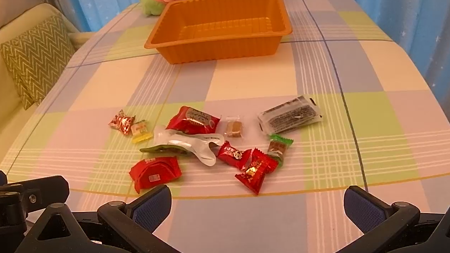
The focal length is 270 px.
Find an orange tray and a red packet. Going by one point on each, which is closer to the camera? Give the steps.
Orange tray: at (247, 24), depth ≈ 59.1 cm
Red packet: at (190, 120), depth ≈ 34.1 cm
Depths: 34.1 < 59.1
Closer: red packet
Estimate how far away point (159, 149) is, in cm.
33.4
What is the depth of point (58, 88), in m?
0.496
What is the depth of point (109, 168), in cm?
33.2
